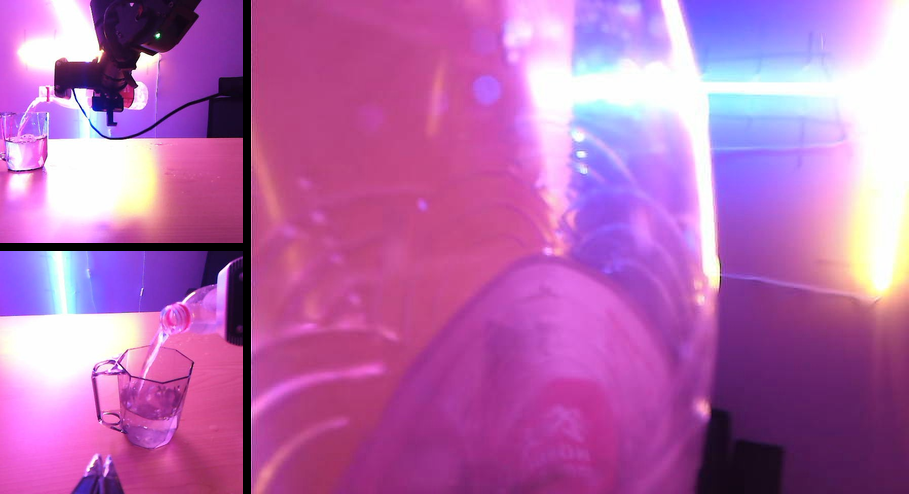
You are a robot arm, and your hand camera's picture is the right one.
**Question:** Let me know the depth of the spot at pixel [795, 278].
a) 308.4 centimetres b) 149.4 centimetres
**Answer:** b)

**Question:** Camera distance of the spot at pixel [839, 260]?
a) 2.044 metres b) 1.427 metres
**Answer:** b)

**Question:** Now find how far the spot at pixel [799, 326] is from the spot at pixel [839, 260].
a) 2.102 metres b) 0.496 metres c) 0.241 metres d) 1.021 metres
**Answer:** c)

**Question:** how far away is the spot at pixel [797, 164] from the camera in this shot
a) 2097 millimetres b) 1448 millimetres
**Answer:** b)

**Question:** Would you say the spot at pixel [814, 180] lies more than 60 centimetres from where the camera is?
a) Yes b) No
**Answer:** a)

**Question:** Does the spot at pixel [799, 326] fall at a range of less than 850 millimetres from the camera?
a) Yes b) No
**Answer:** b)

